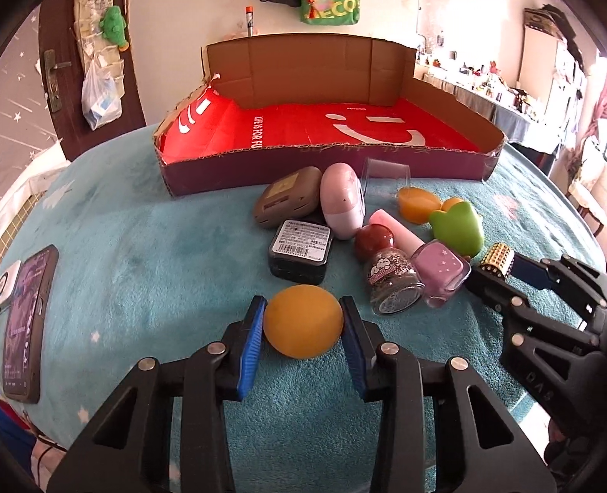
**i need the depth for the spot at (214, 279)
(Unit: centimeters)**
~13.9 centimeters.

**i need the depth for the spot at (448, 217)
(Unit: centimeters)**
~14.3 centimeters.

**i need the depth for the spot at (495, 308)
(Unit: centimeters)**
~11.0 centimeters.

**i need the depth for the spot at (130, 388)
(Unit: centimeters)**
~5.1 centimeters.

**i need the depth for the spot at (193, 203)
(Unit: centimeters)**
~18.9 centimeters.

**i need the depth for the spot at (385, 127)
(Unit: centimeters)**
~31.4 centimeters.

